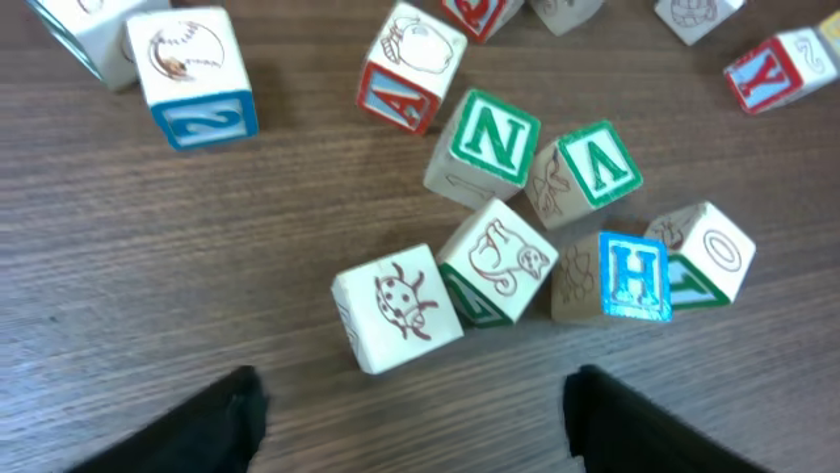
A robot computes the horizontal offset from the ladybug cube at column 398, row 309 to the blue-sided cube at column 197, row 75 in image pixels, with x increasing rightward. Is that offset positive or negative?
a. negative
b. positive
a
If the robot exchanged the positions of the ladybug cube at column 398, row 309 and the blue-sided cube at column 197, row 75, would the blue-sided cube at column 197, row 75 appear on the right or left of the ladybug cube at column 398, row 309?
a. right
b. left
a
